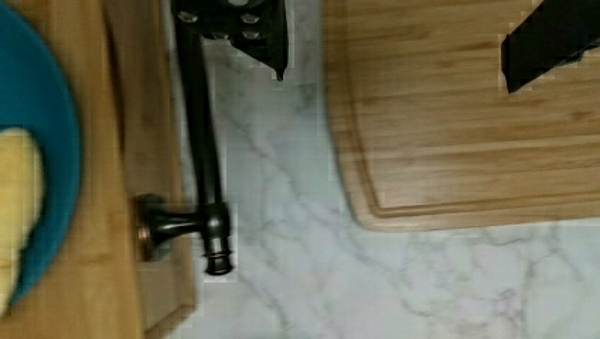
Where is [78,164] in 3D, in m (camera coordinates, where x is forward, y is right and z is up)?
(0.285, -0.148, 0.001)

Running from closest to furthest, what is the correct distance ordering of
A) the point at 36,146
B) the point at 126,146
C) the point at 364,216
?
the point at 36,146, the point at 126,146, the point at 364,216

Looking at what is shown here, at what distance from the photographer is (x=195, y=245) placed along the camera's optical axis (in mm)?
429

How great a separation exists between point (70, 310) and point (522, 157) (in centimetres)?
39.2

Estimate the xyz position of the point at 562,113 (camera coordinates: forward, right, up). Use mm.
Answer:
(403, 236, 48)

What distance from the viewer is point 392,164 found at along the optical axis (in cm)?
40.9

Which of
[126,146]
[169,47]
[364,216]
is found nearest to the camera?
[126,146]

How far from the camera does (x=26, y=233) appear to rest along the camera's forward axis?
27.6cm

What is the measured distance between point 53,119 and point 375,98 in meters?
0.265

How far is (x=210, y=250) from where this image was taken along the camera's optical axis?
1.111 ft

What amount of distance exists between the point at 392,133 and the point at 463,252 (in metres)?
0.132

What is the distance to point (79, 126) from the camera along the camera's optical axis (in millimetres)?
307

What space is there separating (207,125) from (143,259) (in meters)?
0.112

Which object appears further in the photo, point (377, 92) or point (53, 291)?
point (377, 92)

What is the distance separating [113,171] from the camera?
0.306 m

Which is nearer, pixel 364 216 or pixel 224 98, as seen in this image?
pixel 364 216

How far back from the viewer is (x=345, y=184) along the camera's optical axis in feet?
1.345

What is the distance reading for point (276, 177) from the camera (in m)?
0.430

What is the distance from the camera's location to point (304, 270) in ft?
1.397

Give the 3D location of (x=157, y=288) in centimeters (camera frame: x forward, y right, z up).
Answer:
(33.8, -11.5, -9.6)

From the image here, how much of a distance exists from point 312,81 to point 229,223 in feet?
0.553

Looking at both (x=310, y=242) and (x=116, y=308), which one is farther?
(x=310, y=242)

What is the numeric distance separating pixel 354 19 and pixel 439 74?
96 millimetres
